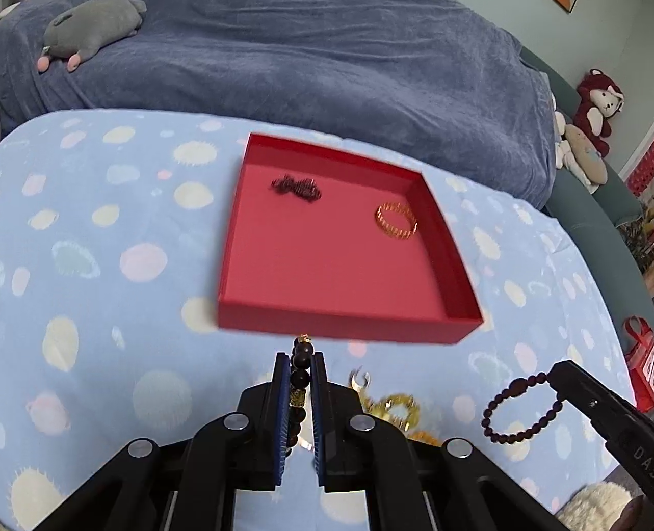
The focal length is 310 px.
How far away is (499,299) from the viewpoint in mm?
381

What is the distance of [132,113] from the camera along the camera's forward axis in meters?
0.41

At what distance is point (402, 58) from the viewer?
1.02 meters

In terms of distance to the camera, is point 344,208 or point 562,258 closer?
point 344,208

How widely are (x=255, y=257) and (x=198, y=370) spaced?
12.4 centimetres

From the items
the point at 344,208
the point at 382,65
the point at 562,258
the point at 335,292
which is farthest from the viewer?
the point at 382,65

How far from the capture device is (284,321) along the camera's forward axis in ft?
0.77

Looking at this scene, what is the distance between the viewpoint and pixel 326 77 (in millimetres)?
833

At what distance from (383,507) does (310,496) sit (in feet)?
0.60

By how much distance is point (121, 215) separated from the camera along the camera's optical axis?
27.9cm

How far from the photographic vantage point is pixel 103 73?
62.1cm

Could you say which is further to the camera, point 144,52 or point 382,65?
point 382,65

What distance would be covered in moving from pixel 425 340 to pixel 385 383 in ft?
0.20

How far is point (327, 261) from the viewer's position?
324mm

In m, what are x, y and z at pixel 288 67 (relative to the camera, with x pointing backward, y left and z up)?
(-0.811, 0.104, 0.604)

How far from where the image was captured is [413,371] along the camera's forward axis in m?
0.28

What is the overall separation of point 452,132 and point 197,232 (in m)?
0.95

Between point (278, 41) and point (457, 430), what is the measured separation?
49.06 inches

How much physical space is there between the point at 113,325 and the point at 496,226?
574mm

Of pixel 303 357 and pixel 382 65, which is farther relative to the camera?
pixel 382 65

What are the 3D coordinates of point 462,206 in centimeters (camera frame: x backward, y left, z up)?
(-49.9, -23.3, 10.3)

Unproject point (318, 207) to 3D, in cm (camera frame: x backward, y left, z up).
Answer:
(-37.4, 0.9, 7.0)

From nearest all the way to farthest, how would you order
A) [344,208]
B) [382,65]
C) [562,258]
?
[344,208], [562,258], [382,65]
